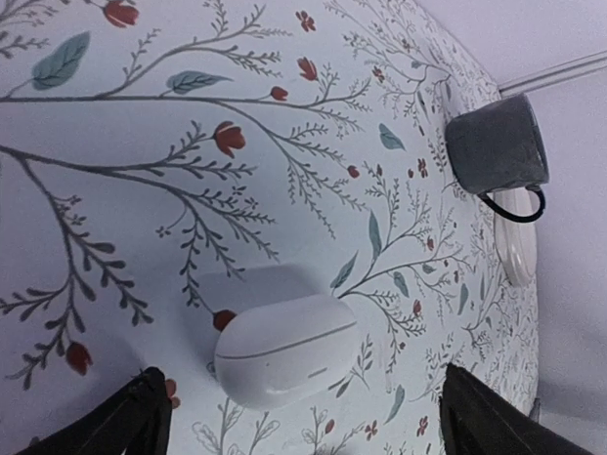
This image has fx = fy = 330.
1. Which is the more distant of the surface at (78, 367) and the closed white case at (284, 349)?
The closed white case at (284, 349) is farther.
2. Which is the more distant of the surface at (165, 6) and the surface at (458, 435)?
The surface at (165, 6) is farther.
3. Which is the more distant of the surface at (306, 422) and the surface at (165, 369)?
The surface at (306, 422) is farther.
4. Which is the more distant of the surface at (550, 300) and the surface at (338, 238)?
The surface at (550, 300) is farther.
5. I'd like to know the distance between the surface at (338, 238) and the closed white case at (284, 349). I need it in cm. Roughly is fine.
Looks like 7 cm.
6. how far between the surface at (306, 422) and the surface at (78, 367)
I need it in cm. Roughly is fine.
It's about 10 cm.
